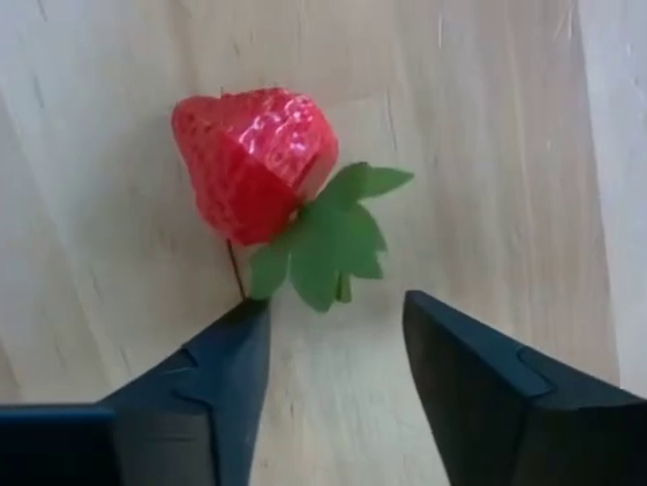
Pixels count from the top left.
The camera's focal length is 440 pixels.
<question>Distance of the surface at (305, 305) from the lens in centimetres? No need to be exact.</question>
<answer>11 cm.</answer>
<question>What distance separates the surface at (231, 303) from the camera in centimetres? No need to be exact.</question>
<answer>11 cm.</answer>
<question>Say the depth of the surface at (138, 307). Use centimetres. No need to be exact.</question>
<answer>11 cm.</answer>
